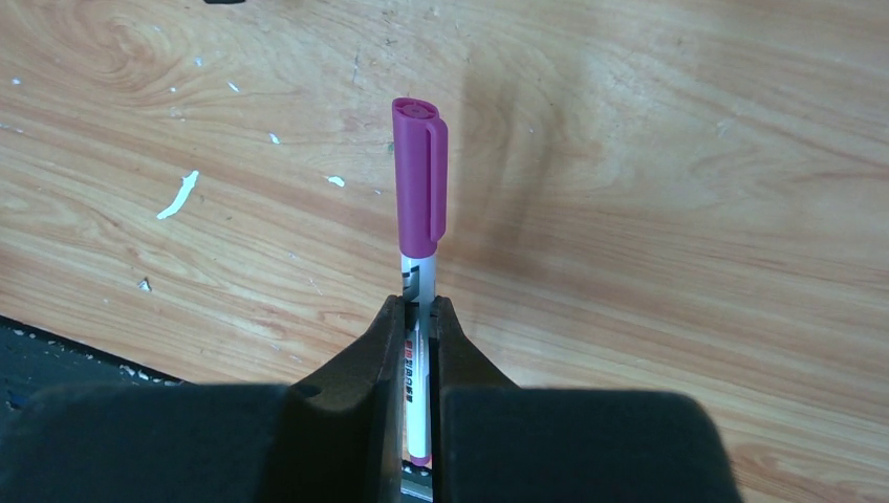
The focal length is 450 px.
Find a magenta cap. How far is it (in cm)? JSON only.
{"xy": [417, 125], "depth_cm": 10.6}
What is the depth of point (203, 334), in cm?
21.6
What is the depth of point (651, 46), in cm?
12.0
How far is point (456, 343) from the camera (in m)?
0.102
